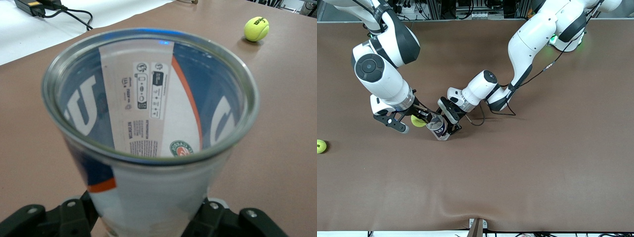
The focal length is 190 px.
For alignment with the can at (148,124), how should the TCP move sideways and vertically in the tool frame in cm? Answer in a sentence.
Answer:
Correction is 0.2 centimeters right and 6.1 centimeters up.
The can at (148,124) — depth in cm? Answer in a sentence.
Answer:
Its depth is about 14.8 centimeters.
